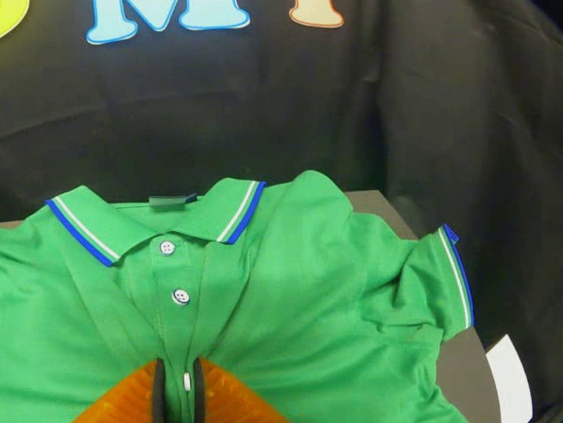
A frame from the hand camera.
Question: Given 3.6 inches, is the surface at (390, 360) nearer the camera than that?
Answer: no

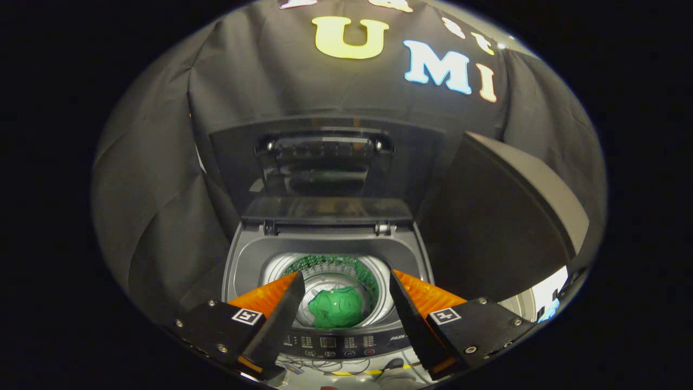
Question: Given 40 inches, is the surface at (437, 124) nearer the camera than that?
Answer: yes

